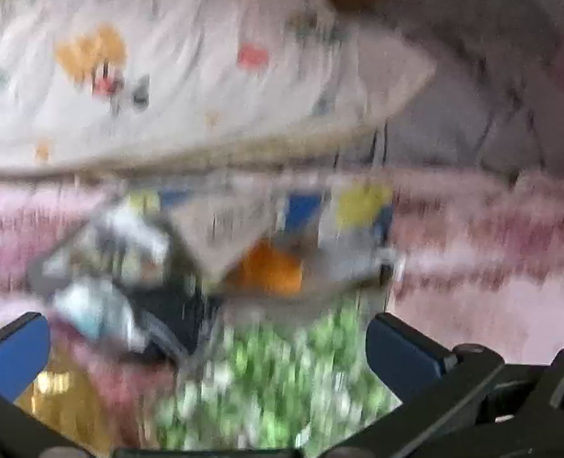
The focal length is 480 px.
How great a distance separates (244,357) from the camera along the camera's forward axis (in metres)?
0.290

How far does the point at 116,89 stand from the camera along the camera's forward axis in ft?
2.158

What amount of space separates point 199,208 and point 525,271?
34.1cm

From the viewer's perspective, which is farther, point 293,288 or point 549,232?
point 549,232

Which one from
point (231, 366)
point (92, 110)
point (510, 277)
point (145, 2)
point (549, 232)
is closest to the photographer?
point (231, 366)

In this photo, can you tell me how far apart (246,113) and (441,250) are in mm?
324

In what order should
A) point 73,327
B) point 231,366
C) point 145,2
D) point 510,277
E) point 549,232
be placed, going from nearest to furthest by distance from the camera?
point 231,366
point 73,327
point 510,277
point 549,232
point 145,2

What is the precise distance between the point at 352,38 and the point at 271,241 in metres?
0.418

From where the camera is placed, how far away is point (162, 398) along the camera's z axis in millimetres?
266

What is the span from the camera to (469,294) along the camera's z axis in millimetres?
440

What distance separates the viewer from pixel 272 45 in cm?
68.8

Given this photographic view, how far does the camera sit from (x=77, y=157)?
65.3 cm

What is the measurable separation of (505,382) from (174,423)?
0.205 meters

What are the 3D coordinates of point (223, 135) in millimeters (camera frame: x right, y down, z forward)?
(-79, -129, 660)

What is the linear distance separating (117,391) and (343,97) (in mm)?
497

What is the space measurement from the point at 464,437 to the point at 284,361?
0.765ft

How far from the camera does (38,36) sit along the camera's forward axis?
0.685 meters

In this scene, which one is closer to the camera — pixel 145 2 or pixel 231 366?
pixel 231 366

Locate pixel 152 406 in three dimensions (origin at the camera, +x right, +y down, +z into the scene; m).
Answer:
(-0.072, 0.104, 0.261)

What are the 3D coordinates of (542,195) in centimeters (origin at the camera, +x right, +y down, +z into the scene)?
(38.5, -4.4, 63.8)

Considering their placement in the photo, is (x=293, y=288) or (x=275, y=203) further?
(x=275, y=203)

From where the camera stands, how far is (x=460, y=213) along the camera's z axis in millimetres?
580

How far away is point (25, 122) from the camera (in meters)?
0.638
